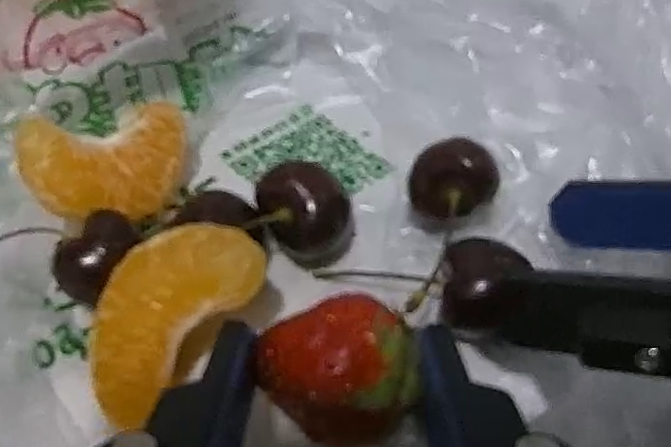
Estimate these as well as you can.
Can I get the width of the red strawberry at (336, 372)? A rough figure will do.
Best guess: 3 centimeters.
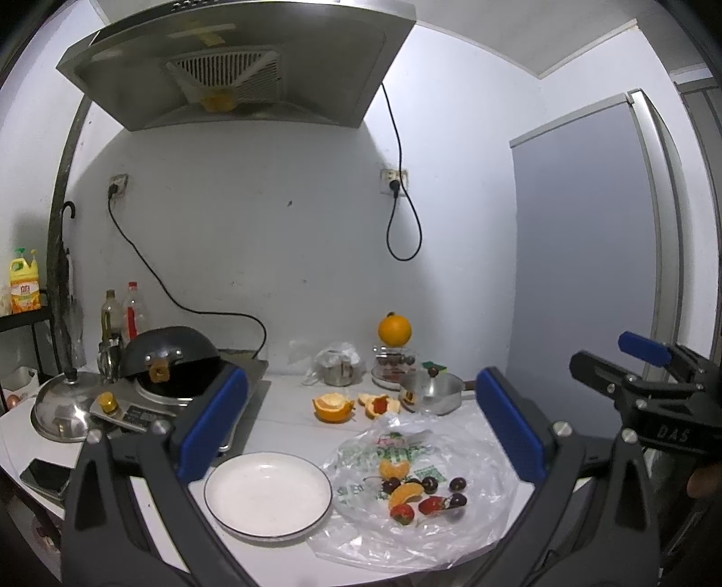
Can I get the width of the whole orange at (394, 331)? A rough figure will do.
Best guess: 10 centimeters.
